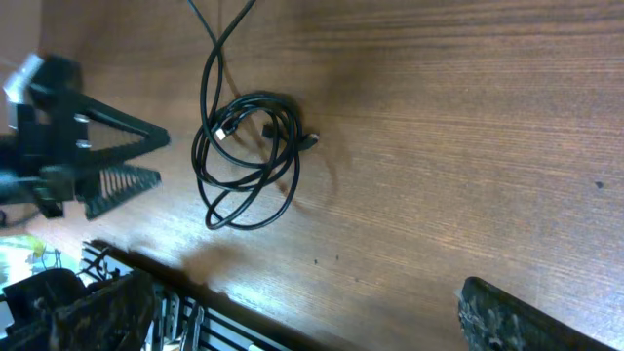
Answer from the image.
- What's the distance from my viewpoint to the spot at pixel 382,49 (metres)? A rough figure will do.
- 0.31 metres.
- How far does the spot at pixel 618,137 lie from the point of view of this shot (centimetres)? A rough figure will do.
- 22 centimetres.
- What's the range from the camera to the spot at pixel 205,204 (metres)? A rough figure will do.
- 0.44 metres.
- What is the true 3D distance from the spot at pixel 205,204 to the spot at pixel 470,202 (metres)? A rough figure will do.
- 0.33 metres.
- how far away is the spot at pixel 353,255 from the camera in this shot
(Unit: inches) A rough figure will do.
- 13 inches.
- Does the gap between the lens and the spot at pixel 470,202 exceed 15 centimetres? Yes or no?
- Yes.
